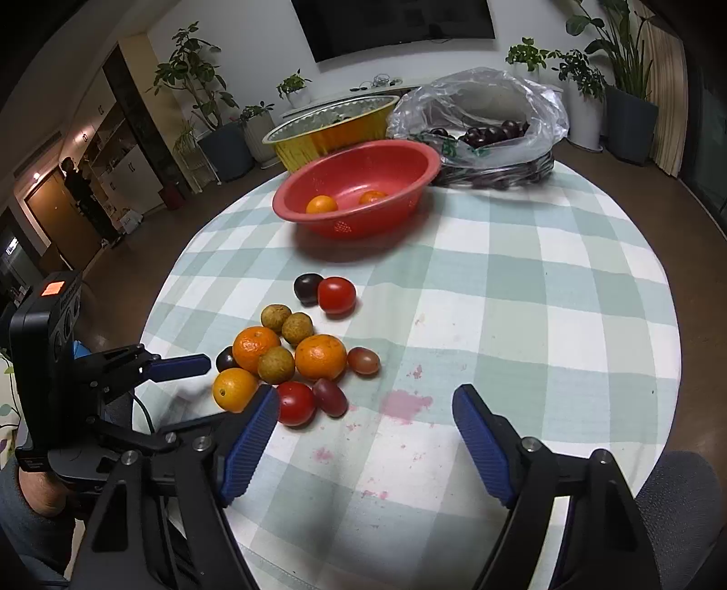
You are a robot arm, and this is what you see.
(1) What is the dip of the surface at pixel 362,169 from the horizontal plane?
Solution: 62 deg
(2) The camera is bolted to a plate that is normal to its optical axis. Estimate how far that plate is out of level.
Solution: 44 deg
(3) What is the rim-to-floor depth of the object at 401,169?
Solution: 55 millimetres
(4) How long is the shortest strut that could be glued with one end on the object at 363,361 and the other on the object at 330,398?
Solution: 17 millimetres
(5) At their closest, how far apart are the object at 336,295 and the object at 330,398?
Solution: 63 millimetres
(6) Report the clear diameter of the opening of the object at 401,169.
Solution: 181 millimetres
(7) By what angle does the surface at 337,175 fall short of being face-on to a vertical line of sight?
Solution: 65 deg
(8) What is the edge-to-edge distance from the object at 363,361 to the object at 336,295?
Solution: 43 millimetres
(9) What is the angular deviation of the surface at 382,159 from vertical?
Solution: 23 deg
